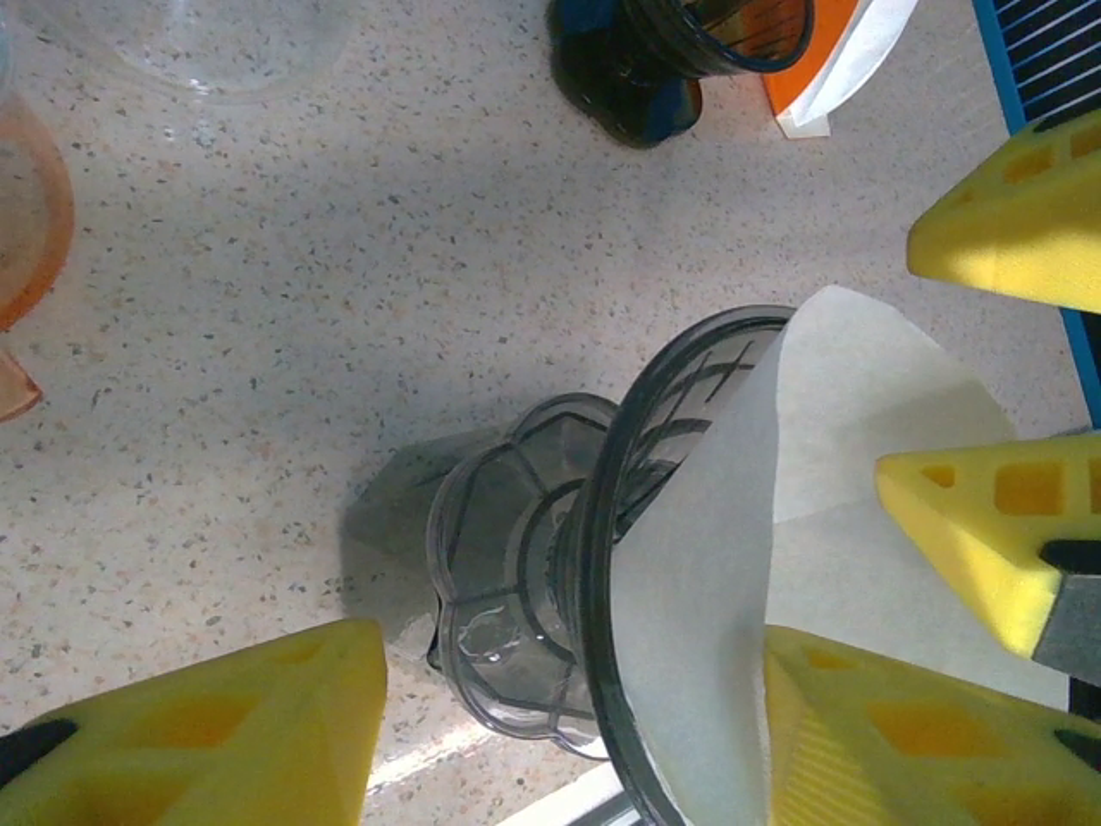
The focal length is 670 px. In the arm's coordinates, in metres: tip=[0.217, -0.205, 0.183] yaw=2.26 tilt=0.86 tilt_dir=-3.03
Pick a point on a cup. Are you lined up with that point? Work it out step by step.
Cup: at (21, 224)
Going straight down, the gripper lands at: (305, 596)
Error right in the picture ~ -0.097 m
Error up in the picture ~ 0.115 m
Picture right, in the arm's axes = (cos(yaw), sin(yaw)) = (cos(2.26), sin(2.26)) = (-0.636, 0.772)
Picture up, in the arm's axes = (-sin(yaw), cos(yaw)) = (-0.772, -0.636)
Move = error right * picture right + error up * picture up = -0.097 * (-0.636, 0.772) + 0.115 * (-0.772, -0.636) = (-0.027, -0.148) m
Target = tip + move = (0.217, -0.205) + (-0.027, -0.148) = (0.190, -0.353) m
Length of the move = sqrt((-0.027)**2 + (-0.148)**2) = 0.150 m
Lined up (within 0.02 m)? 0.150 >= 0.02, so no
